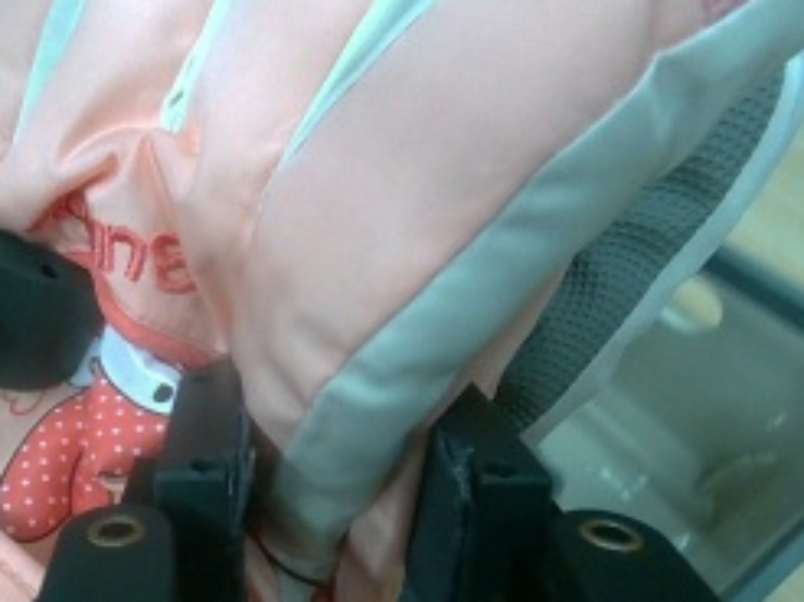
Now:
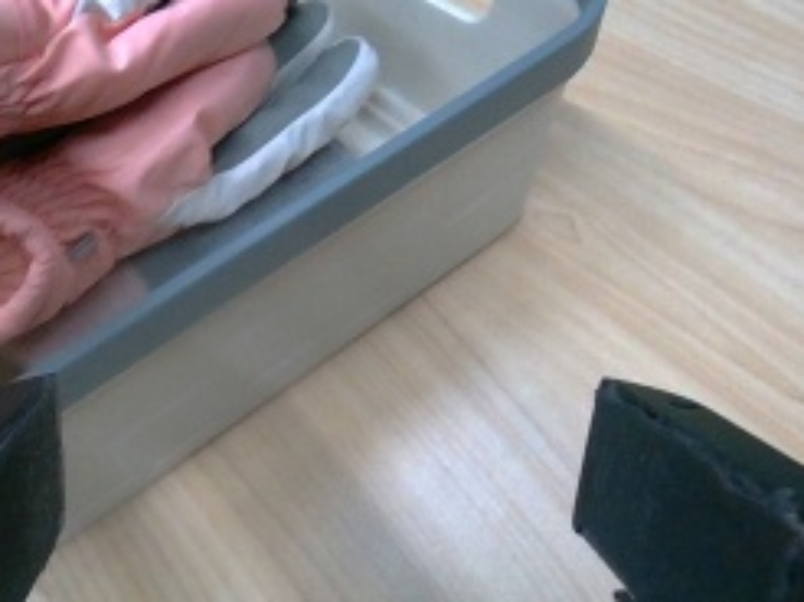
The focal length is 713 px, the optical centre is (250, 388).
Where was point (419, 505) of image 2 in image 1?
out of view
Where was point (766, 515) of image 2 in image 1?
on the gripper
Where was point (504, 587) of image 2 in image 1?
out of view
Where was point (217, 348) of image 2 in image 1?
out of view
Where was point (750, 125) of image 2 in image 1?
out of view
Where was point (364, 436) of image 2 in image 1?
out of view
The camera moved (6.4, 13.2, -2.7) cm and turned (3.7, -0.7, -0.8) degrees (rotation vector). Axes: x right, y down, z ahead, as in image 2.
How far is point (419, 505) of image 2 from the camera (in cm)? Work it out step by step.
In image 1: out of view, so can't triangulate
Depth ≈ 22.3 cm
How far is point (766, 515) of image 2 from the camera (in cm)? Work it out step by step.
In image 1: it moves with the camera, so can't triangulate
Depth ≈ 6.7 cm
